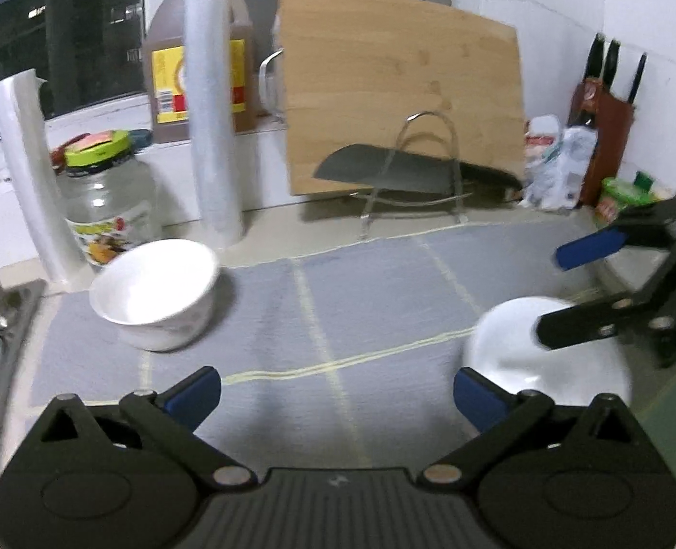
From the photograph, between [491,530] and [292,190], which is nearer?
[491,530]

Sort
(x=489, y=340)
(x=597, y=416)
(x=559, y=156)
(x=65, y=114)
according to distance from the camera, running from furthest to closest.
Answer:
(x=559, y=156) → (x=65, y=114) → (x=489, y=340) → (x=597, y=416)

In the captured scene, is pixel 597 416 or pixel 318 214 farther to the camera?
pixel 318 214

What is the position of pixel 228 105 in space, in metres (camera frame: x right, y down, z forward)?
(-0.108, -0.168, 0.314)

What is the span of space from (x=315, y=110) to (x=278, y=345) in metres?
0.246

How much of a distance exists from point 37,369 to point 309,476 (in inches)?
12.70

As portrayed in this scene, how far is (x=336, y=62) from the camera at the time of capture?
346 millimetres

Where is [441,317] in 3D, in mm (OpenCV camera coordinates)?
(93, 38, 311)

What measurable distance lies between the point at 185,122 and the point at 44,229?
208 millimetres

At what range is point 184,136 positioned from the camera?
1.263ft

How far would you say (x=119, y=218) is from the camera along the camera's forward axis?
29.6 cm

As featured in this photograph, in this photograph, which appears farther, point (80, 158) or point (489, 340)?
point (80, 158)

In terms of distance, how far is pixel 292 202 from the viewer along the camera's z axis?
0.485 metres

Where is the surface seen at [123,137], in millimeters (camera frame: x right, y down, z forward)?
(-210, -136, 286)

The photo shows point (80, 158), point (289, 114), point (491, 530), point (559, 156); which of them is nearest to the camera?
point (491, 530)

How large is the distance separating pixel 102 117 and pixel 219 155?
0.866 ft

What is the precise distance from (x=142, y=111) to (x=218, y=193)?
23.5 cm

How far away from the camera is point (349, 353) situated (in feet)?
0.906

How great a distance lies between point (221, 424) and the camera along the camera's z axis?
0.712 feet

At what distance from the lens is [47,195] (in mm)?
284

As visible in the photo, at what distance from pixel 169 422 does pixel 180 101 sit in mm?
397

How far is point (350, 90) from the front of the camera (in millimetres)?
361

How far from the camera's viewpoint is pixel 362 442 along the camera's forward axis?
214 millimetres
